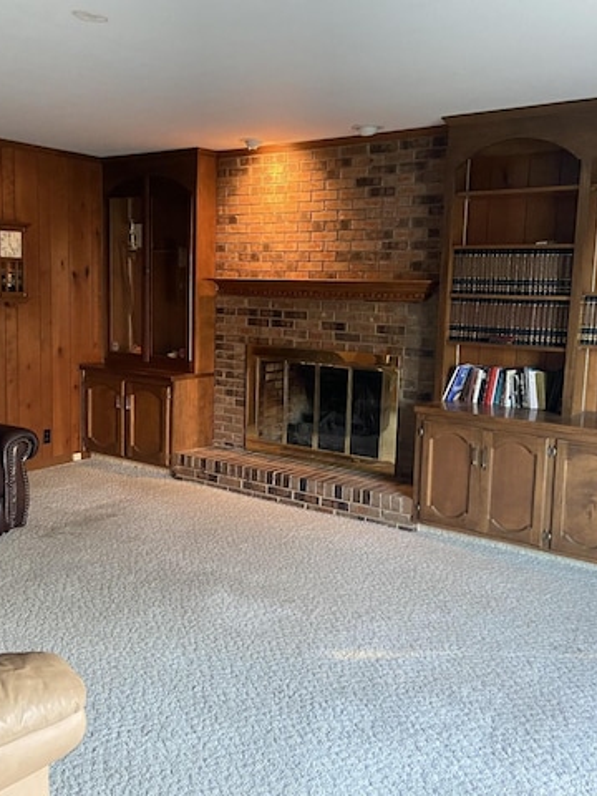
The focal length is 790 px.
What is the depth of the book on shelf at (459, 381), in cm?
477.0
